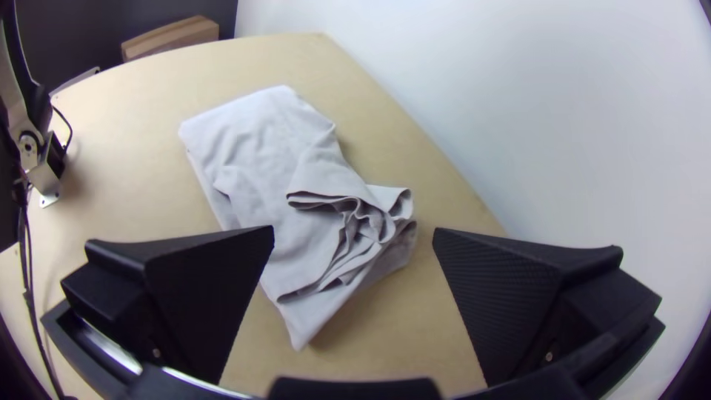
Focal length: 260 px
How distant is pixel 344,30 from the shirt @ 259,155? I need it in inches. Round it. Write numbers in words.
nineteen inches
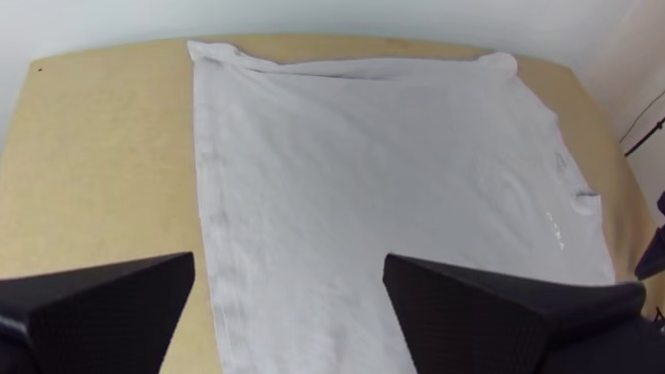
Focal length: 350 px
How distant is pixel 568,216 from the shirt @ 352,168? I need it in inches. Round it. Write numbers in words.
fifteen inches
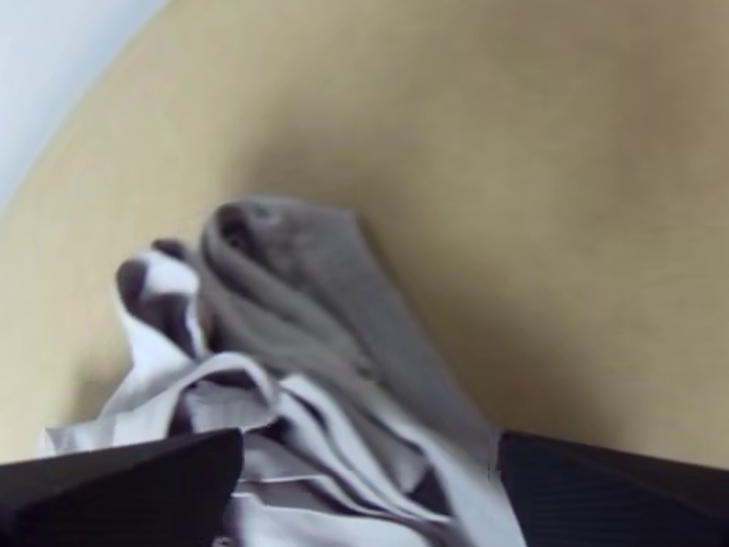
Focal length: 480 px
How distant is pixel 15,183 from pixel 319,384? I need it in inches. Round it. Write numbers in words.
fourteen inches
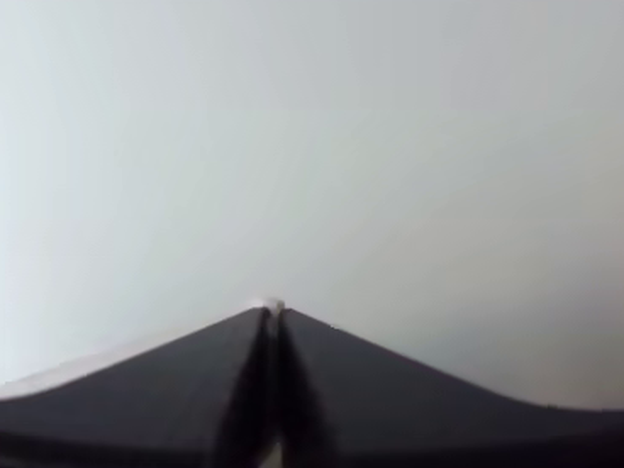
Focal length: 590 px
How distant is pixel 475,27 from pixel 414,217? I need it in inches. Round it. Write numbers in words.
six inches
